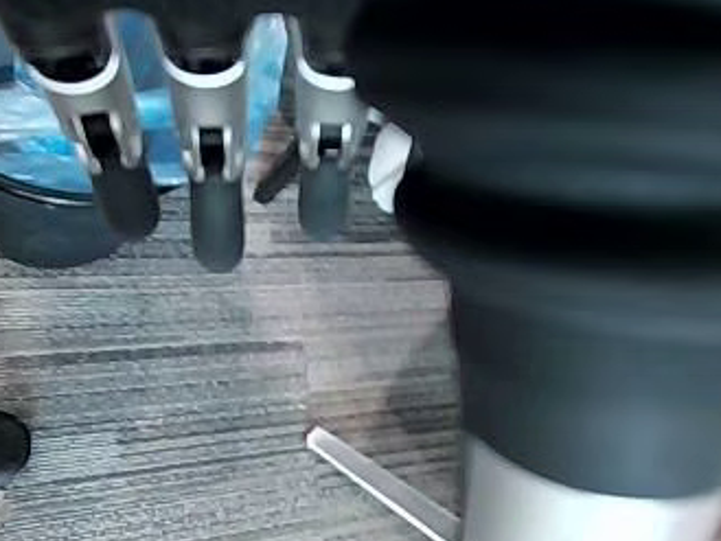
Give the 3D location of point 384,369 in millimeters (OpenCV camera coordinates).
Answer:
(26, 101, 681)

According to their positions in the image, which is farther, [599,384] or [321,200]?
[321,200]

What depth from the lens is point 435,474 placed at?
684 mm

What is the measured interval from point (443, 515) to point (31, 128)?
1.682 feet

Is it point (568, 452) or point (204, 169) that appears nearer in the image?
point (568, 452)

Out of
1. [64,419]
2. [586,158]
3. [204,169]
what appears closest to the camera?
[586,158]

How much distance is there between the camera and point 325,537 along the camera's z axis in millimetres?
612

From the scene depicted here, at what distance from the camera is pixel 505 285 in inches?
2.30

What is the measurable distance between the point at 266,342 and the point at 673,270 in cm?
58.7

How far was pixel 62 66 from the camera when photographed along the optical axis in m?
0.111

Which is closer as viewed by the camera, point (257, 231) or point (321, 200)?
point (321, 200)

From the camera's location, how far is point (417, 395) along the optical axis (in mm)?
693

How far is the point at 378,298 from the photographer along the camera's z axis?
2.279 ft

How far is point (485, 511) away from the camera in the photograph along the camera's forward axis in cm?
7.3

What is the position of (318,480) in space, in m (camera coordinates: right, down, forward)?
(-0.038, 0.203, 0.621)

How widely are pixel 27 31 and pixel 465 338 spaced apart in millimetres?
70

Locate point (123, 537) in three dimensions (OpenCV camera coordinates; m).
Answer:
(-0.200, 0.226, 0.522)

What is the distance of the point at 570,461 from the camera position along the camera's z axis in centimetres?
6.3

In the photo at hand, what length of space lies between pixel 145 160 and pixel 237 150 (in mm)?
21

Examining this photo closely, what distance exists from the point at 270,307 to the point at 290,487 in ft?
0.571

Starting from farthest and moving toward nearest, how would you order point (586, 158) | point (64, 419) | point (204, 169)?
point (64, 419) → point (204, 169) → point (586, 158)

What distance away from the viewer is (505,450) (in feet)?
0.222

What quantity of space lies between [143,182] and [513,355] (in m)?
0.116
